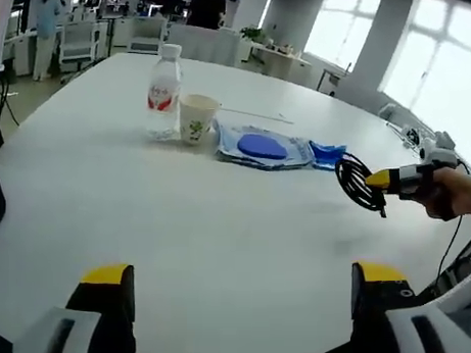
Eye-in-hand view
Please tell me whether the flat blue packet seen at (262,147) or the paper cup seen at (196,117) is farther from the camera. The flat blue packet is the more distant one.
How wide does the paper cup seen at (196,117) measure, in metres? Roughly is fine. Looks like 0.06 metres.
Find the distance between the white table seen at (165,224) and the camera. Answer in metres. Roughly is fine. Somewhere near 0.25 metres.
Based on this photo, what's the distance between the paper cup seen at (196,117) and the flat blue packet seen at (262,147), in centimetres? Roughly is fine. Roughly 15 centimetres.
